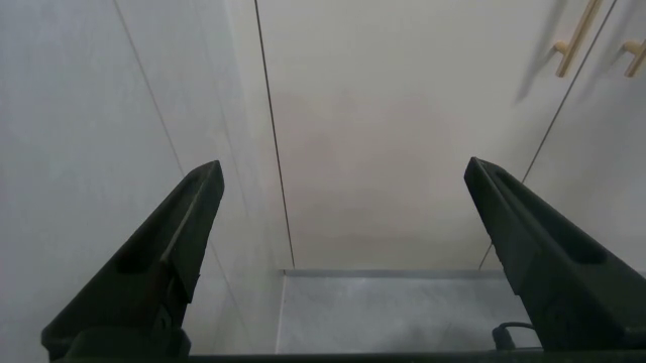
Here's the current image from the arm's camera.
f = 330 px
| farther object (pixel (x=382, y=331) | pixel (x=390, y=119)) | Pixel (x=382, y=331). |
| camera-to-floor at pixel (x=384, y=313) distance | 73 cm. |
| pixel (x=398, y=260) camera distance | 69 cm. |
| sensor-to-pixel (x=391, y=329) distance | 70 cm. |
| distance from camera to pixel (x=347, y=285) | 77 cm. |
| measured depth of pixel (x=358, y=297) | 75 cm. |
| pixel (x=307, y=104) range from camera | 44 cm. |
